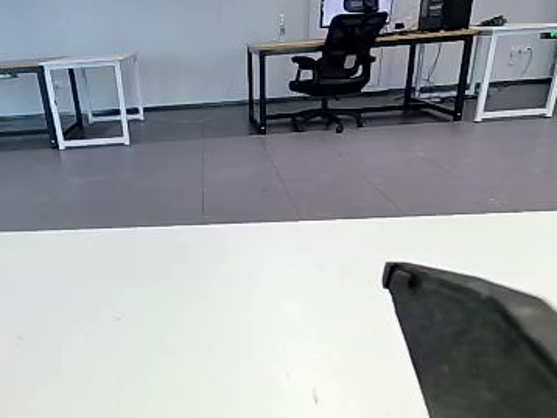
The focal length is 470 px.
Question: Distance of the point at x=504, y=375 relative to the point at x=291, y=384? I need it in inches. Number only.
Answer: 6.5

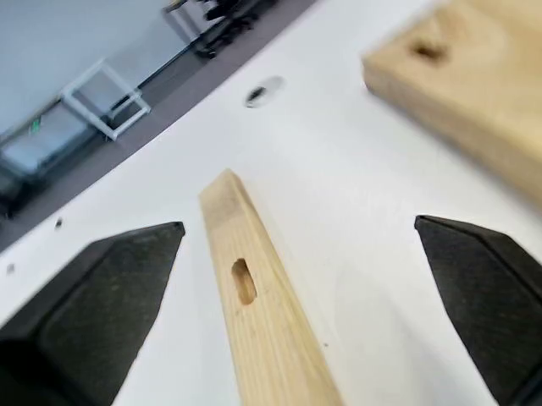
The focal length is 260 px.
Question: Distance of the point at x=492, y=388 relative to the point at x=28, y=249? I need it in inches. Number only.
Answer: 20.9

